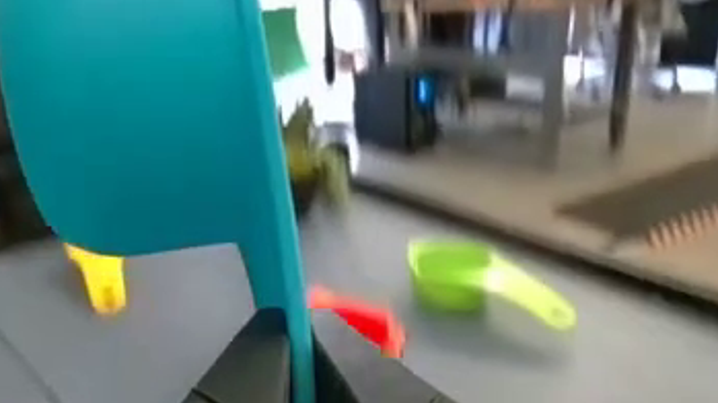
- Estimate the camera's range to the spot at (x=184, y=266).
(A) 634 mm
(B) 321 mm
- (A) 634 mm
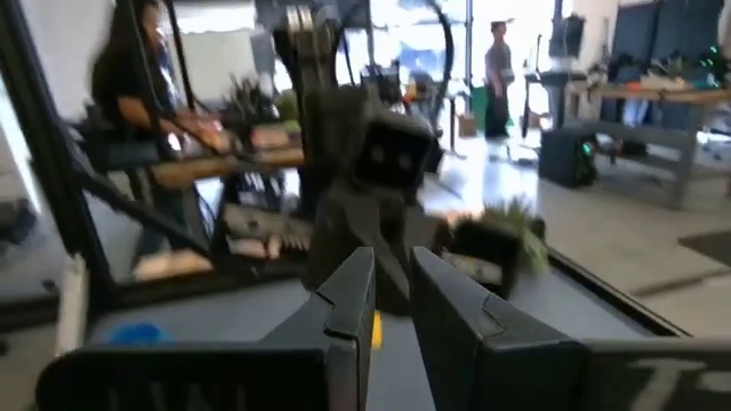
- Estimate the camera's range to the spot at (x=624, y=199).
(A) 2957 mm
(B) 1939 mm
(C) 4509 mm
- (A) 2957 mm
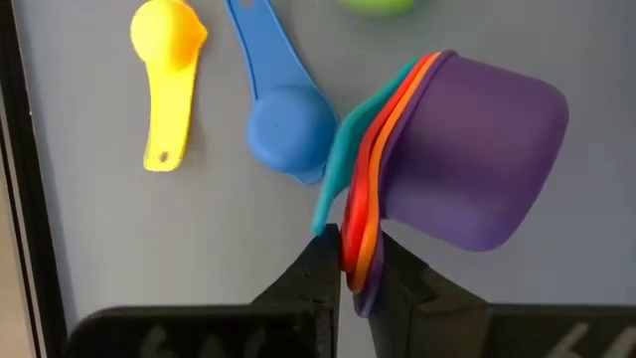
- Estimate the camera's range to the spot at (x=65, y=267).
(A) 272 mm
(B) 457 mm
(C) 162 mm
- (A) 272 mm
